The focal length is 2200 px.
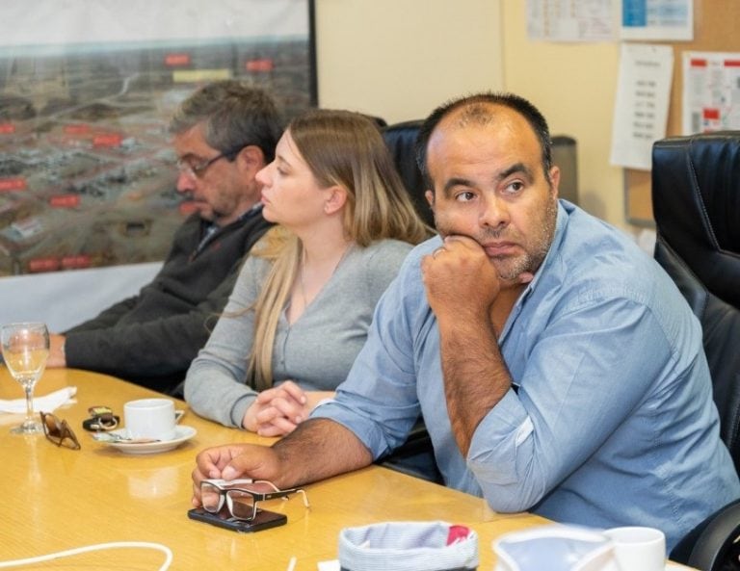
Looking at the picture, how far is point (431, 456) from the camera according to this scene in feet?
13.8

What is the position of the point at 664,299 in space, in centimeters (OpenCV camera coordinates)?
(44, 2, 328)

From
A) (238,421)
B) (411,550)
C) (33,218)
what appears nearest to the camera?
(411,550)

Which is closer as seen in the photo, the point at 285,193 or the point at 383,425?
the point at 383,425

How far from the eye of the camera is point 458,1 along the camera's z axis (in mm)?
7261

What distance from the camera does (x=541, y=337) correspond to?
3.35 m

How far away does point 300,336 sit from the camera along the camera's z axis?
15.1 feet

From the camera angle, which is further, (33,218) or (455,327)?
(33,218)

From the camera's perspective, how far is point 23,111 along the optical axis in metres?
6.45

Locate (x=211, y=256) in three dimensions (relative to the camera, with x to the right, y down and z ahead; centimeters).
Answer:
(-42, -8, 577)

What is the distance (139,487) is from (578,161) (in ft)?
11.9

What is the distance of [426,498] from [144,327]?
7.50ft

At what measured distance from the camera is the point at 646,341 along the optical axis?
3177mm

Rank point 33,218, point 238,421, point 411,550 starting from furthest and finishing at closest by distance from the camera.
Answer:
1. point 33,218
2. point 238,421
3. point 411,550

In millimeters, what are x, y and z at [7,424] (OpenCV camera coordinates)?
(-704, 269, 4266)

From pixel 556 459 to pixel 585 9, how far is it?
3.74 m

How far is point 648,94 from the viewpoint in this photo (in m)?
6.26

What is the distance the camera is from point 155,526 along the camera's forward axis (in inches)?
122

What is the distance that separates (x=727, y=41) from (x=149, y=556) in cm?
335

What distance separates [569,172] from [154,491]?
334 cm

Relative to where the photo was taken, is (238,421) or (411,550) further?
(238,421)

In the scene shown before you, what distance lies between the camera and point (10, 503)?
132 inches

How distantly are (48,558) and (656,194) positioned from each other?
1.50 metres
